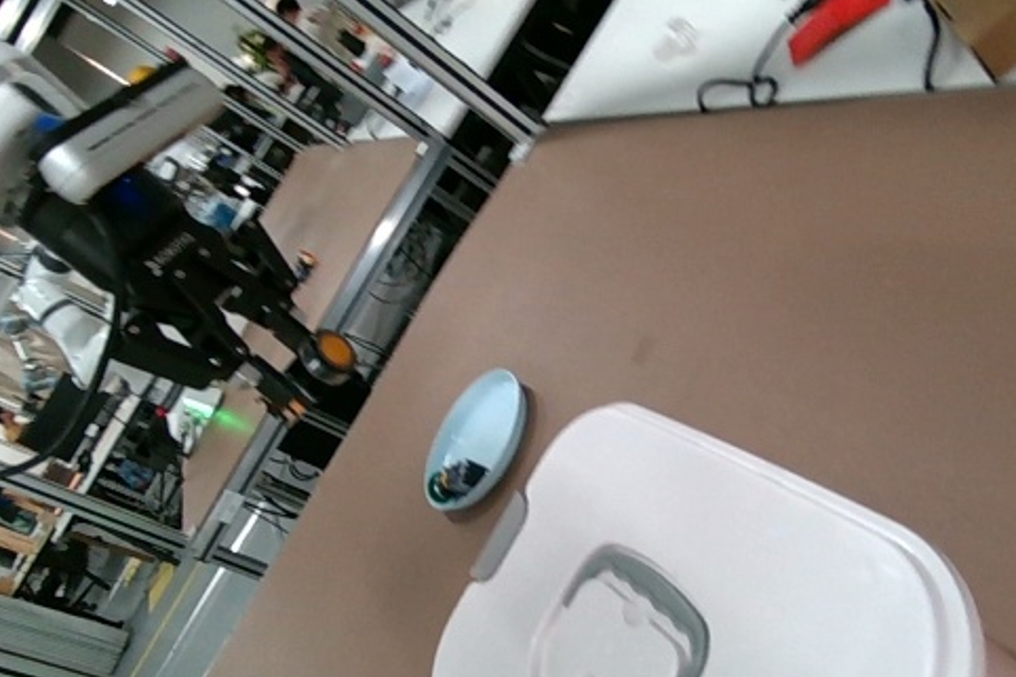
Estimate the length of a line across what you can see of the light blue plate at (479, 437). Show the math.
True span ~ 18.1 cm
Edge pixels: (444, 509), (512, 373)
Apparent span = sqrt((512 - 444)**2 + (509 - 373)**2) = 152 px
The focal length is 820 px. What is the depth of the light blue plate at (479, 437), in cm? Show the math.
Distance = focal length * true span / apparent span = 820 * 18.1 / 152 = 97.6 cm
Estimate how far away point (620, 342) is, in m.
0.858
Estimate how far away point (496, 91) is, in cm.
134.5
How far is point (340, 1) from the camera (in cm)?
122.3
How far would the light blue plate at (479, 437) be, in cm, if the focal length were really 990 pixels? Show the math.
Distance = focal length * true span / apparent span = 990 * 18.1 / 152 = 117.9 cm
